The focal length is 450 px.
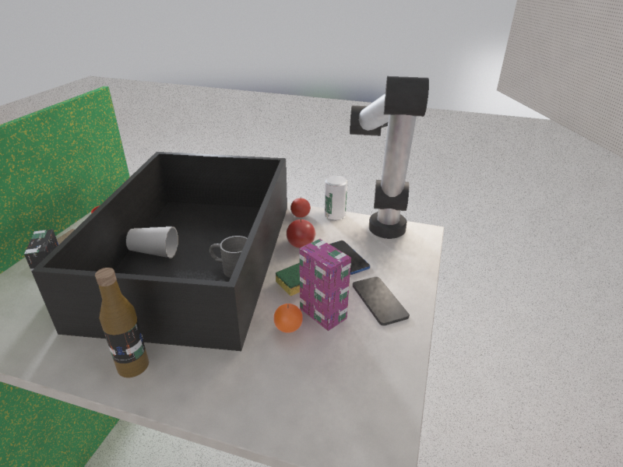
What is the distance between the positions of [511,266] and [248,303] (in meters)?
2.18

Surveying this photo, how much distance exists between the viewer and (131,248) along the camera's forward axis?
1.16 meters

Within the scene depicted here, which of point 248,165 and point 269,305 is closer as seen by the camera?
point 269,305

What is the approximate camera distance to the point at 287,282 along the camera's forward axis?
1055 mm

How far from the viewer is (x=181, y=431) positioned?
2.526 ft

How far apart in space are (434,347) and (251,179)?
1.30 metres

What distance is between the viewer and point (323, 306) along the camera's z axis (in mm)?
941

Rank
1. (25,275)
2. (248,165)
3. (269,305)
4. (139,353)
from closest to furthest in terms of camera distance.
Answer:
(139,353) < (269,305) < (25,275) < (248,165)

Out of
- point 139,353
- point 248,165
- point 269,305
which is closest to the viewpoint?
point 139,353

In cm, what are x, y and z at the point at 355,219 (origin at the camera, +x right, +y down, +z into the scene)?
(13.4, -4.2, 135.8)

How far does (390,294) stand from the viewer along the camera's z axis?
1055mm

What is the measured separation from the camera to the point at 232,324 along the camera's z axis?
0.88 meters

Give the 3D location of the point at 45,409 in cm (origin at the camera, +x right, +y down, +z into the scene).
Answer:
(-83.8, 55.4, 140.6)

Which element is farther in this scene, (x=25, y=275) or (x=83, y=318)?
(x=25, y=275)

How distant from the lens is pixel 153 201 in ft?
4.36

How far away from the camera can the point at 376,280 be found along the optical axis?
1099mm

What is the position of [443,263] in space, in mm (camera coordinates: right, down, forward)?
(798, 181, 2697)

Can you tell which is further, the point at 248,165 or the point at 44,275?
the point at 248,165

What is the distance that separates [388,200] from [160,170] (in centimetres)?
69.5

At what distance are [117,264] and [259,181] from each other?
0.47m

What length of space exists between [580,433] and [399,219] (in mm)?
1253

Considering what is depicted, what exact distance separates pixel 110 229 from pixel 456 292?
1920 millimetres

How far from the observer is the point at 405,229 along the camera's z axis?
4.208 ft
